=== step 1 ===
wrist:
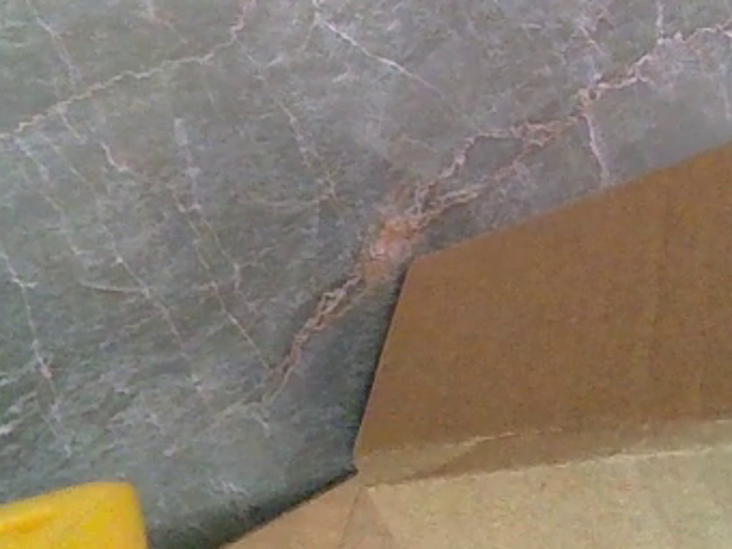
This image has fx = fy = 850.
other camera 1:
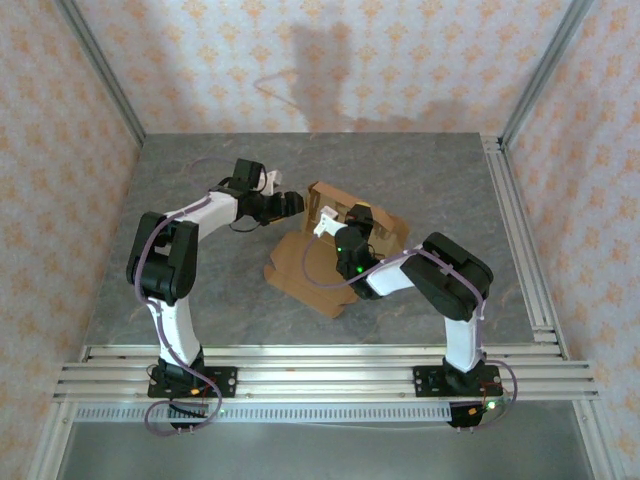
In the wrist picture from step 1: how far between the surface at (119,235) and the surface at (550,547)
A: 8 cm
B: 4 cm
A: 8 cm
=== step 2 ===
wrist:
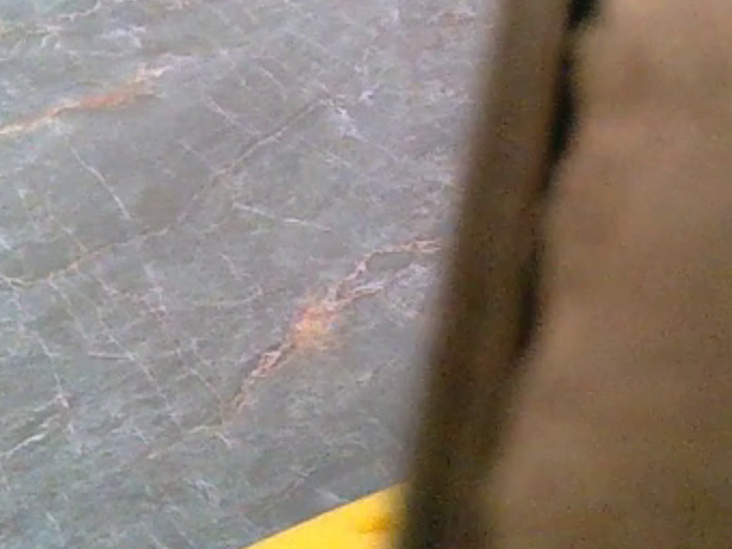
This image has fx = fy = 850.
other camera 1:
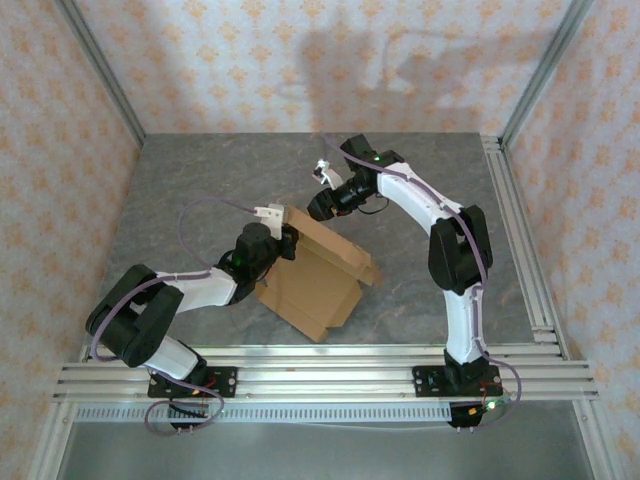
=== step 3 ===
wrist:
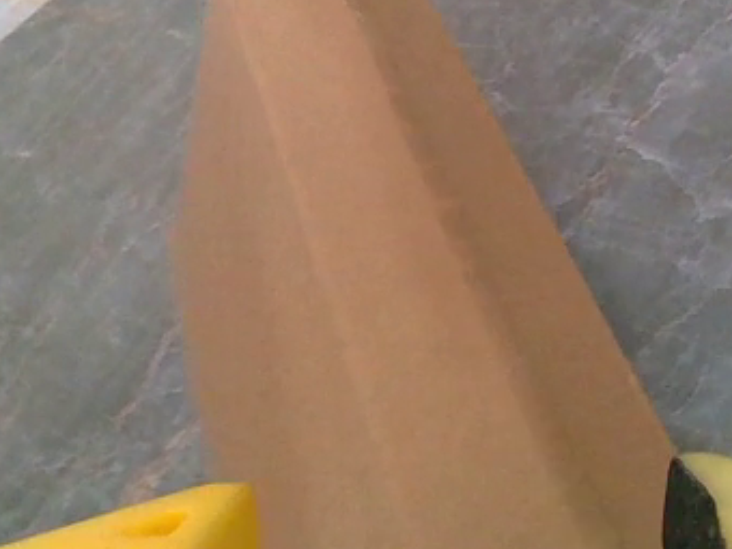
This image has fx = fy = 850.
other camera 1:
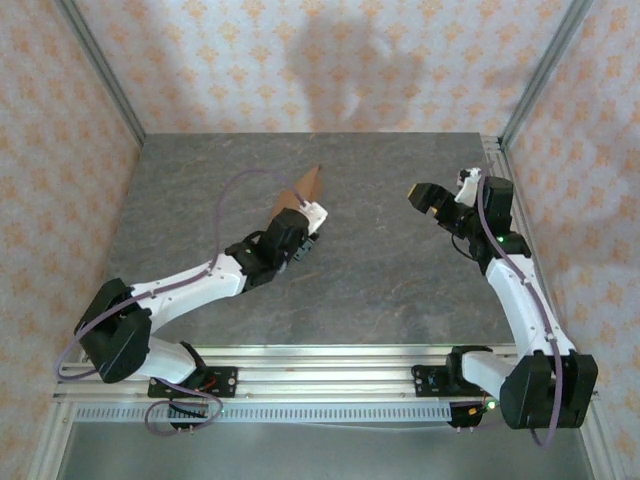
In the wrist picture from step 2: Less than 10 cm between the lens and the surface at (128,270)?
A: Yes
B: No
B: No
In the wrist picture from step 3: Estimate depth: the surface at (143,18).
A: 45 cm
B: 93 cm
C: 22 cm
A: 45 cm
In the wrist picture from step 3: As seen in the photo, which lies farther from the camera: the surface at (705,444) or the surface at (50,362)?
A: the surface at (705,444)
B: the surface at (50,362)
B: the surface at (50,362)
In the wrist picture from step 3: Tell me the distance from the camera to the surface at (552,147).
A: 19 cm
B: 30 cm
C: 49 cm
B: 30 cm
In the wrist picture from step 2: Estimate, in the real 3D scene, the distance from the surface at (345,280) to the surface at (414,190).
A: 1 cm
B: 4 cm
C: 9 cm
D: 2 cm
B: 4 cm
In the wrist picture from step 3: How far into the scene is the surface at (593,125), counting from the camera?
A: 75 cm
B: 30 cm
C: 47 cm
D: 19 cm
B: 30 cm
